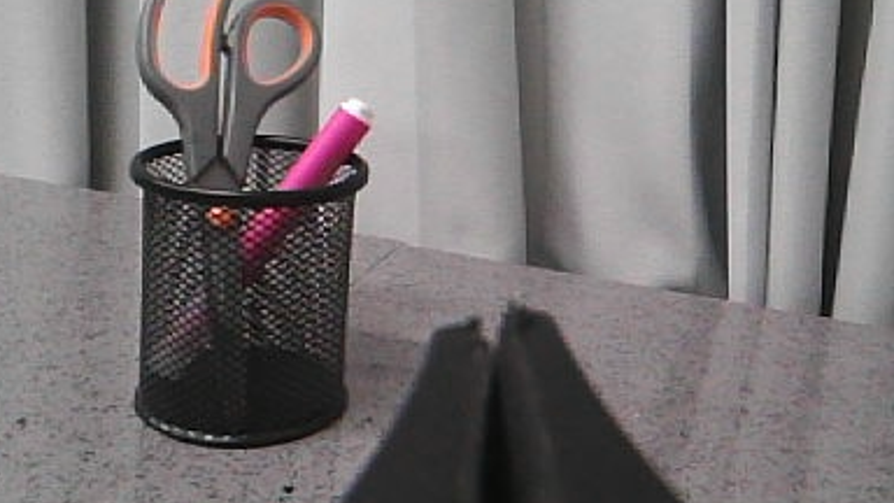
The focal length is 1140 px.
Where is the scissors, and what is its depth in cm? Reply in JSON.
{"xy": [217, 108], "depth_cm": 48.0}
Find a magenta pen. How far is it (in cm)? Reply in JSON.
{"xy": [336, 140], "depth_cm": 46.3}
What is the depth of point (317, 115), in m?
0.711
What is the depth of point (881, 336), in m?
0.588
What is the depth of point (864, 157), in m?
0.626
